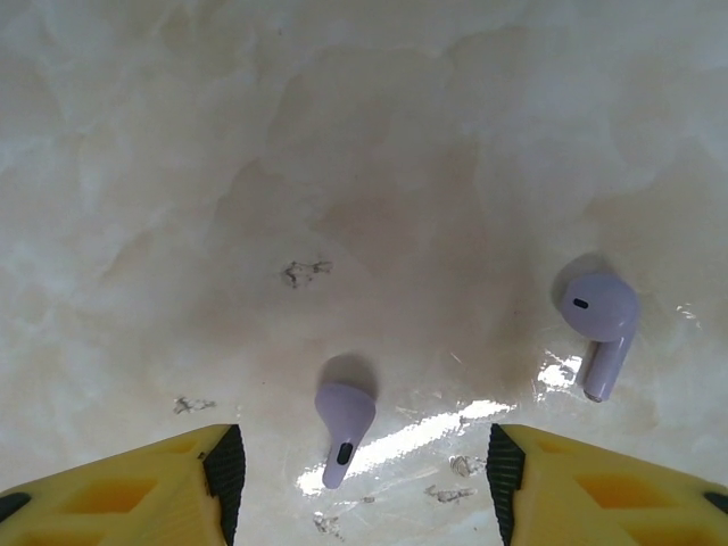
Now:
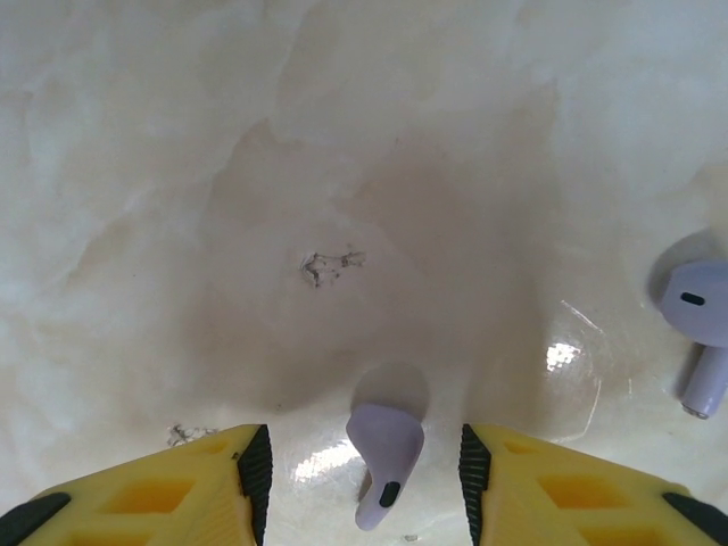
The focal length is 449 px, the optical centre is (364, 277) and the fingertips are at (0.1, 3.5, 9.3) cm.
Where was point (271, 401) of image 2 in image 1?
[257, 379]
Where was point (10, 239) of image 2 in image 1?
[61, 245]
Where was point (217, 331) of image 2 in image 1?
[216, 322]
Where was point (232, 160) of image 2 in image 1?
[232, 188]
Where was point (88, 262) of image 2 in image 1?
[118, 264]
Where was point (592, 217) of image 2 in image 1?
[508, 239]
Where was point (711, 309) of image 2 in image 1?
[594, 312]
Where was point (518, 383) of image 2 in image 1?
[453, 371]
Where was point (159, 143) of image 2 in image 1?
[177, 174]
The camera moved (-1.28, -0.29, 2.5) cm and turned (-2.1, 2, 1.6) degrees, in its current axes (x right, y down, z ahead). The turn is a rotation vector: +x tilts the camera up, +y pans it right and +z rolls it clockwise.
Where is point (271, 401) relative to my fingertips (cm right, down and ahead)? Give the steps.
Same point in image 1: (257, 379)
Lens distortion: small
Without the rotation = (257, 379) rotated by (2.1, -2, -1.6) degrees = (244, 366)
Parallax in y = 366 − 401 = -35 px
Pixels from centre = 366 − 277 = 89 px
Depth = (focal length × move down − pixels from centre × move ahead) / parallax = (449 × (-0.29) − 89 × 2.5) / (-35) = (-130.21 − 222.5) / (-35) = -352.71 / (-35) = 10.1 cm
Right of the camera = (x − centre x) × depth / focal length = (271 − 364) × 10.1 / 449 = -2.1 cm
Down from the camera = (y − centre y) × depth / focal length = (401 − 277) × 10.1 / 449 = 2.8 cm
Offset = (right, down, depth) − fingertips = (-2.1, 2.8, 10.1) − (0.1, 3.5, 9.3) = (-2.2, -0.7, 0.8) cm
Between the fingers? maybe
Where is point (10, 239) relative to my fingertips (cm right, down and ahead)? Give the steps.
Same point in image 1: (61, 245)
Lens distortion: small
Without the rotation = (61, 245) rotated by (2.1, -2, -1.6) degrees = (36, 236)
Parallax in x = 36 − 10 = 26 px
Pixels from centre = 36 − 364 = -328 px
Depth = (focal length × move right − pixels from centre × move ahead) / parallax = (449 × (-1.28) − (-328) × 2.5) / 26 = (-574.72 − (-820)) / 26 = 245.28 / 26 = 9.4 cm
Right of the camera = (x − centre x) × depth / focal length = (10 − 364) × 9.4 / 449 = -7.4 cm
Down from the camera = (y − centre y) × depth / focal length = (239 − 277) × 9.4 / 449 = -0.8 cm
Offset = (right, down, depth) − fingertips = (-7.4, -0.8, 9.4) − (0.1, 3.5, 9.3) = (-7.5, -4.3, 0.1) cm
Between the fingers? no
